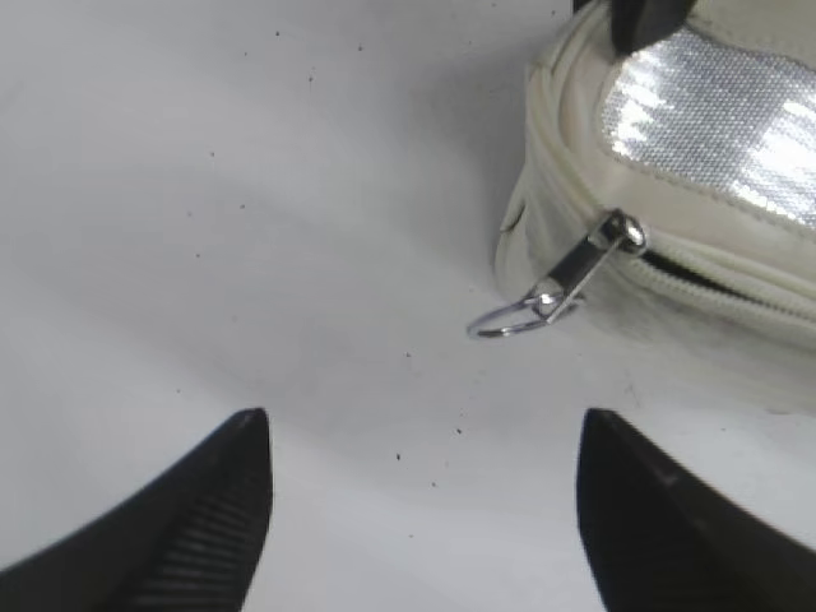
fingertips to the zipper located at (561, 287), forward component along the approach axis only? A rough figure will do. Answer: 0.04 m more.
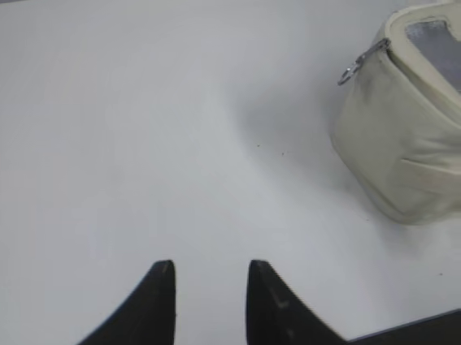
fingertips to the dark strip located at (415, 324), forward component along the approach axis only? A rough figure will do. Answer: 0.18 m more.
